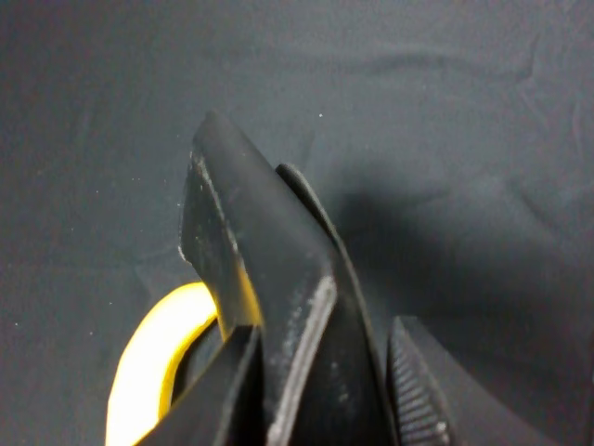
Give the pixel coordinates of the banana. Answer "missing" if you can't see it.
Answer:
(148, 362)
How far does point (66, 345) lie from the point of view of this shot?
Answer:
Roughly 37.1 centimetres.
